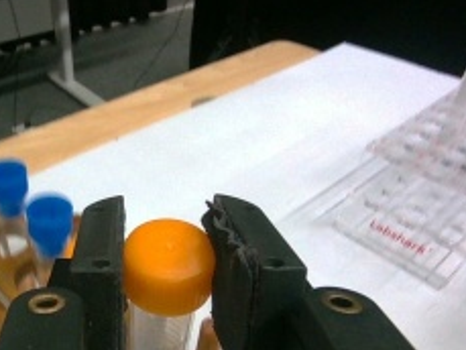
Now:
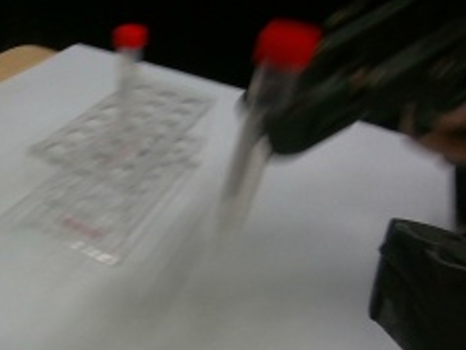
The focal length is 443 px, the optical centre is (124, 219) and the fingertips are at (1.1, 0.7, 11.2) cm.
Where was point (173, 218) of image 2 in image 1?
out of view
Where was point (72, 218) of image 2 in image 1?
[388, 226]
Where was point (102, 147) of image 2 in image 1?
[445, 154]
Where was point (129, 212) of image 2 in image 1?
[463, 231]
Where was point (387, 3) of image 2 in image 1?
out of view
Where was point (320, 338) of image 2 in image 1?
out of view
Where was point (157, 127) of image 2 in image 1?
out of view
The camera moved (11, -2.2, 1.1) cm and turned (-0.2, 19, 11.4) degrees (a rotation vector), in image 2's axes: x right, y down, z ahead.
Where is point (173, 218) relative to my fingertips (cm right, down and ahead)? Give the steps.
In image 1: out of view, so can't triangulate
Estimated depth ≈ 36.7 cm
Right of the camera = (x - centre x) * depth / focal length = (173 - 124) * 36.7 / 443 = 4.1 cm
Down from the camera = (y - centre y) * depth / focal length = (218 - 219) * 36.7 / 443 = -0.1 cm
From the fingertips = (right, down, depth) - fingertips = (4.1, -0.1, 36.7) - (1.1, 0.7, 11.2) = (3.0, -0.8, 25.5) cm
Between the fingers? no
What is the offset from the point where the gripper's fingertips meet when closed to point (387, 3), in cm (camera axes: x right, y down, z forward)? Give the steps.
In image 1: out of view, so can't triangulate
Estimated depth ≈ 20.6 cm
Right of the camera ≈ 12.4 cm
Down from the camera ≈ -10.2 cm
From the fingertips = (right, down, depth) - fingertips = (12.4, -10.2, 20.6) - (1.1, 0.7, 11.2) = (11.3, -10.9, 9.4) cm
Between the fingers? no
